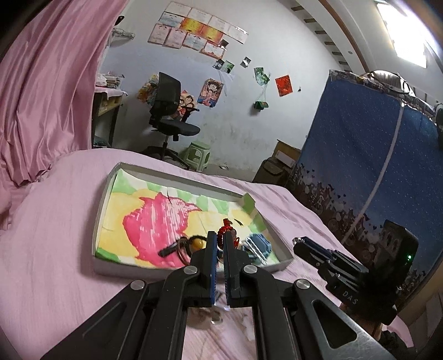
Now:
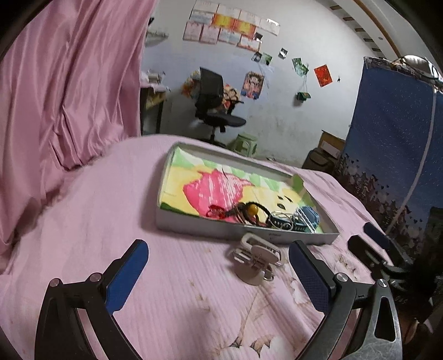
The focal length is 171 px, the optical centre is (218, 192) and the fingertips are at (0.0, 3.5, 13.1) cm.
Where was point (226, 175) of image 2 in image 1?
[170, 200]
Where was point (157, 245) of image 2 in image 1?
[97, 293]
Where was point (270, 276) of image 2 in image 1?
[218, 319]
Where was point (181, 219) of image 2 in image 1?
[117, 267]
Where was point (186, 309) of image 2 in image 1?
out of view
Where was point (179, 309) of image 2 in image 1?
out of view
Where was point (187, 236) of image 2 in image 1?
[127, 280]
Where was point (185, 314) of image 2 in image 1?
out of view
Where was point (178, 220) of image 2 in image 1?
[114, 267]
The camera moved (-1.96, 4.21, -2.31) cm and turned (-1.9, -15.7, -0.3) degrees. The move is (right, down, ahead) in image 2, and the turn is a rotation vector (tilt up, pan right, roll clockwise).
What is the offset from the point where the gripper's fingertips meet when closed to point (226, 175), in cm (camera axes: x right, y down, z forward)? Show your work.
Match in image 1: (170, 200)
Lens distortion: small
Corrected for the turn = (170, 200) rotated by (1.9, 15.7, 0.3) degrees = (218, 194)
Disparity in y = 194 − 175 = 19 px
Pixels from centre = 194 − 192 = 2 px
Depth = (focal length × move down − pixels from centre × move ahead) / disparity = (171 × 4.21 − 2 × (-2.31)) / 19 = (719.91 − (-4.62)) / 19 = 724.53 / 19 = 38.1 cm
Right of the camera = (x − centre x) × depth / focal length = (226 − 218) × 38.1 / 171 = 1.8 cm
Down from the camera = (y − centre y) × depth / focal length = (175 − 192) × 38.1 / 171 = -3.8 cm
From the fingertips = (right, down, depth) − fingertips = (1.8, -3.8, 38.1) − (0.0, 3.5, 13.1) = (1.8, -7.3, 25.0) cm
Between the fingers? no
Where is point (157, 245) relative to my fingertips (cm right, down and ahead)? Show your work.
Match in image 1: (97, 293)
Lens distortion: too large to triangulate
Estimated depth ≈ 17.9 cm
Right of the camera ≈ -7.0 cm
Down from the camera ≈ 6.1 cm
From the fingertips = (right, down, depth) − fingertips = (-7.0, 6.1, 17.9) − (0.0, 3.5, 13.1) = (-7.0, 2.6, 4.8) cm
Between the fingers? no
